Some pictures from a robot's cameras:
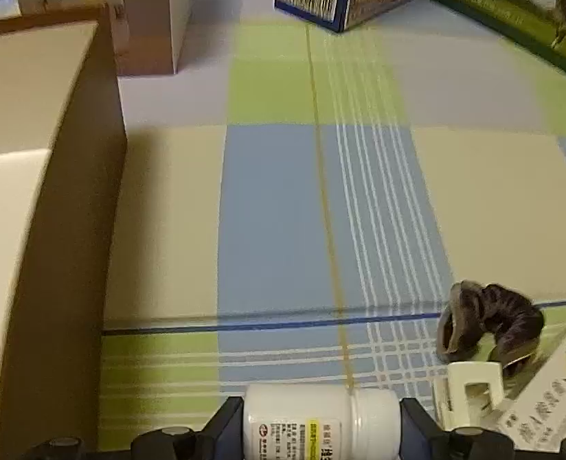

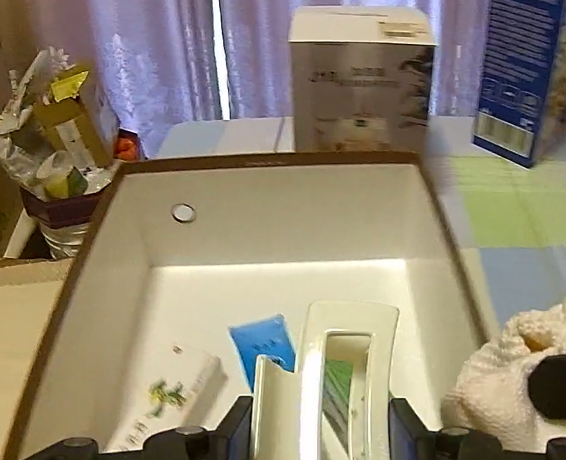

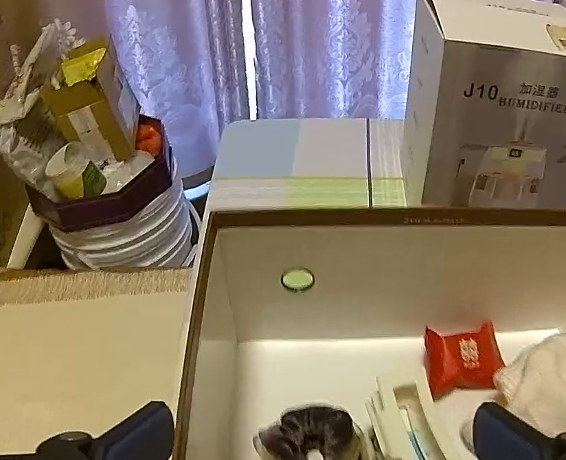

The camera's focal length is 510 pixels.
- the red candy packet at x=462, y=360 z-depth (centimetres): 29.6
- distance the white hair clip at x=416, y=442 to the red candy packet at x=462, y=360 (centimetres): 6.7
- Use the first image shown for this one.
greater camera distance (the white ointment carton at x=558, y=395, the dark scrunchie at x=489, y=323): dark scrunchie
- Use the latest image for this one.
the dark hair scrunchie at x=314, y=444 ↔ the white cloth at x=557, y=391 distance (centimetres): 13.5
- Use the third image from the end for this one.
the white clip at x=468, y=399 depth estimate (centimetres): 23.2
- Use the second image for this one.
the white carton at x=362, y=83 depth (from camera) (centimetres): 45.0
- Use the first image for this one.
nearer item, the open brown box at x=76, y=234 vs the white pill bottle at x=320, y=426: white pill bottle
